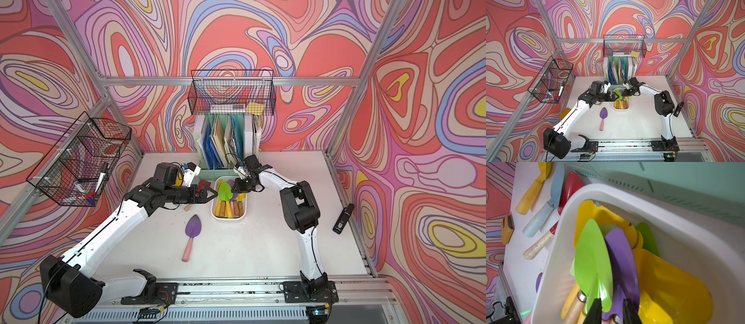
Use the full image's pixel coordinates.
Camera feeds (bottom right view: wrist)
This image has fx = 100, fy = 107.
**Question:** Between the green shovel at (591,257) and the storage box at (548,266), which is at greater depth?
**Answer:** The storage box

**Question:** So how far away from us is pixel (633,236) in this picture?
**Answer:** About 0.107 m

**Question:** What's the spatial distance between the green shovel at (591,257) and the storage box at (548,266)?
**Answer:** About 0.068 m

